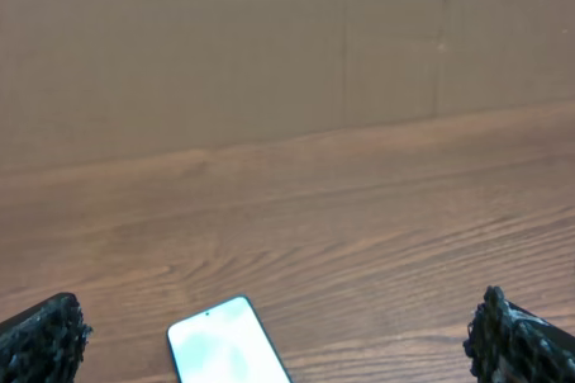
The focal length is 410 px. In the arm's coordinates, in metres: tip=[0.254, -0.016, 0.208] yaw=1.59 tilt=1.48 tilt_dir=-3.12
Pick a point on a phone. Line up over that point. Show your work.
Phone: at (228, 364)
Where the gripper would land: below the image
Gap right in the image: about -0.058 m
Gap up in the image: about 0.129 m
Image right, in the arm's axes = (cos(yaw), sin(yaw)) = (cos(1.59), sin(1.59)) = (-0.019, 1.000)
Image up, in the arm's axes = (-sin(yaw), cos(yaw)) = (-1.000, -0.019)
Move = gap right * image right + gap up * image up = -0.058 * (-0.019, 1.000) + 0.129 * (-1.000, -0.019) = (-0.128, -0.060) m
Goal = tip + move = (0.254, -0.016) + (-0.128, -0.060) = (0.126, -0.076) m
Distance to move = sqrt((-0.128)^2 + (-0.060)^2) = 0.141 m
Lined up before the move (within 0.02 m)? 0.141 >= 0.02, so no
